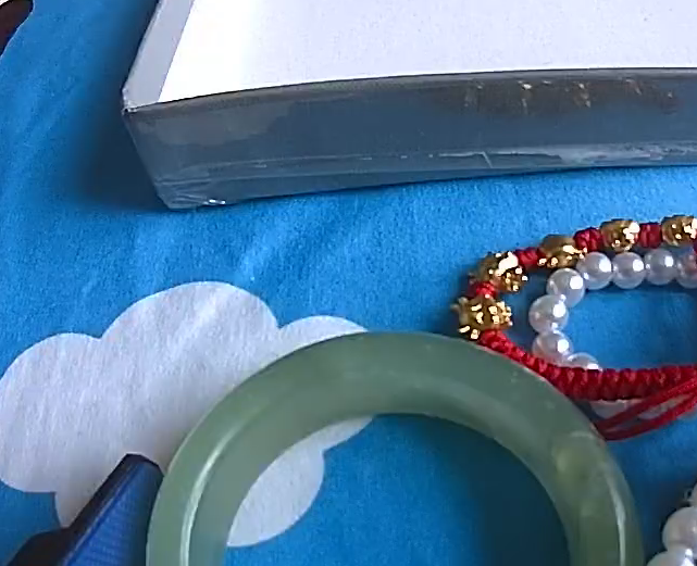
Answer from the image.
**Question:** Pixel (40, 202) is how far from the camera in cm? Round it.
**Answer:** 17 centimetres.

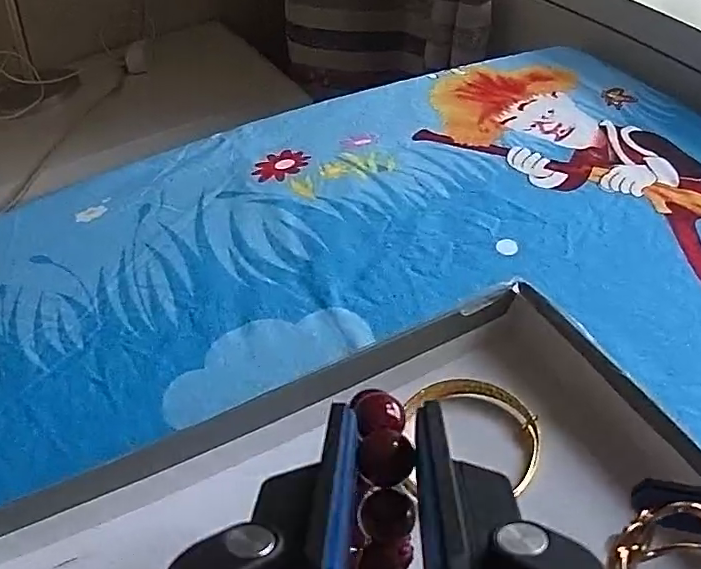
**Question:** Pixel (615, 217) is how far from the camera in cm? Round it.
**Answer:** 35 centimetres.

